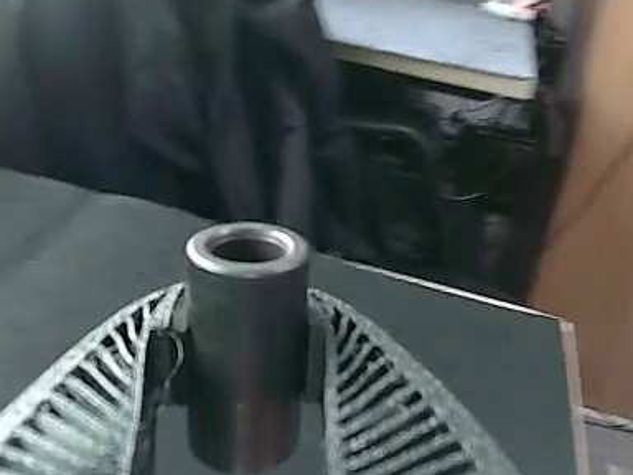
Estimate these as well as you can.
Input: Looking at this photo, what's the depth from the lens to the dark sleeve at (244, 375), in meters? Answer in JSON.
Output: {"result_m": 0.120}
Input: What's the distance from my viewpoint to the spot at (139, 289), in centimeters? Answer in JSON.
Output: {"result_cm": 38.7}
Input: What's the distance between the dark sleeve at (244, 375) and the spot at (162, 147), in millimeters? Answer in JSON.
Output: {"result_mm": 620}
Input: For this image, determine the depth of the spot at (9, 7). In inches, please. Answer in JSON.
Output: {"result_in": 25.0}
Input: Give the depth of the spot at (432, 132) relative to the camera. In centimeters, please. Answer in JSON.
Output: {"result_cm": 108.5}
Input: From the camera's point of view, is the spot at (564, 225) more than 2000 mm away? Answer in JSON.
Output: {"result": false}
